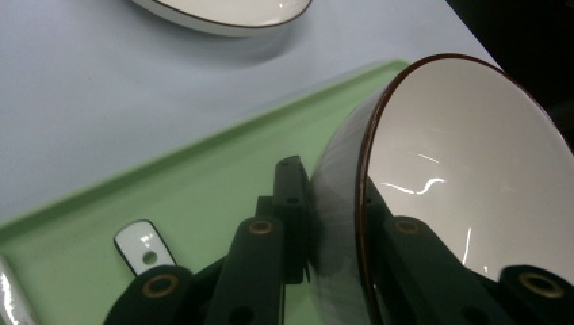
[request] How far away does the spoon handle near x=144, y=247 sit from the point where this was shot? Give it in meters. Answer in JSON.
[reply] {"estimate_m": 0.136}
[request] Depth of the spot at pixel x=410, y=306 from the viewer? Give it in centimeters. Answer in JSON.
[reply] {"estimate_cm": 5.3}
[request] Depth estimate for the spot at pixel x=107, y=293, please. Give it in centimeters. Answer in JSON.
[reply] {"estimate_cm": 12.8}
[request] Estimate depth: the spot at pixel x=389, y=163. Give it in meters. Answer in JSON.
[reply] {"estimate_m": 0.123}
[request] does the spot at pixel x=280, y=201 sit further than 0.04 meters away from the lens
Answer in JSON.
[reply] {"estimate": true}
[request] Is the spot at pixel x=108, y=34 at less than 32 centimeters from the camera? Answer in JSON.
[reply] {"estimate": true}
